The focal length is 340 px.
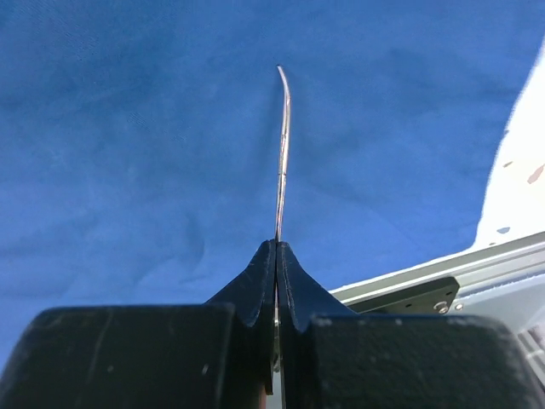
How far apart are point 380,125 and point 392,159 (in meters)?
0.03

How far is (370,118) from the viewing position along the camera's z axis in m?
0.15

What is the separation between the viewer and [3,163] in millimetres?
128

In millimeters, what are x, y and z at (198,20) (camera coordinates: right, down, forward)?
(-26, -61, 108)

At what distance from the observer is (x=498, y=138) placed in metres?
0.18

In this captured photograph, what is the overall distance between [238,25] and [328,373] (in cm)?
11.3

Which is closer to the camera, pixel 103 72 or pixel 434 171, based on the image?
pixel 103 72

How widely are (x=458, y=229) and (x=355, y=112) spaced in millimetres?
136

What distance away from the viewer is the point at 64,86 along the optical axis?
0.369 feet

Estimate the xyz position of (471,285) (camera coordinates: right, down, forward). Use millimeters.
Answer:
(193, 76, 334)

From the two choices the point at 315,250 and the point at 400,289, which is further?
the point at 400,289

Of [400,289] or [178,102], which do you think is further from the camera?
[400,289]

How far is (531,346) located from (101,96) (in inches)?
23.81

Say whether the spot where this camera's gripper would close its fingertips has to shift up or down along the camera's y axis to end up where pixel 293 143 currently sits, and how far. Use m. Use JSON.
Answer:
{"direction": "up", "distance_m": 0.048}

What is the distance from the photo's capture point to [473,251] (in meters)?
0.29

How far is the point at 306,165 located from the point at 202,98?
6.1cm

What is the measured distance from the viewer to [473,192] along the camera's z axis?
21.0 cm

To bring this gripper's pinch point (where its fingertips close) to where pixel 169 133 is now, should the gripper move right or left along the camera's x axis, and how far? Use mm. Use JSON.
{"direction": "left", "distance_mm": 43}

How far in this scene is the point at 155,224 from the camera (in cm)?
17.2

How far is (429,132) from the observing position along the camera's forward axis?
167 millimetres

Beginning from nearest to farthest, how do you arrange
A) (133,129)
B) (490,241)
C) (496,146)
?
(133,129)
(496,146)
(490,241)

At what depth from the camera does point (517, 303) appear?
407mm

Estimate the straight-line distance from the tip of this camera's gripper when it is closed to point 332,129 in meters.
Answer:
0.06

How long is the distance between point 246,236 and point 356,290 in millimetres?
138

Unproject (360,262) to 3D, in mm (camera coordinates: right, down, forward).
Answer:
(59, 38, 243)

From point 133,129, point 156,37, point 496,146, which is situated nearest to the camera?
point 156,37

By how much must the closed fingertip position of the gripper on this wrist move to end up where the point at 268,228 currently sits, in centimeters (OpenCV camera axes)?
(-0.5, -0.7, 4.5)
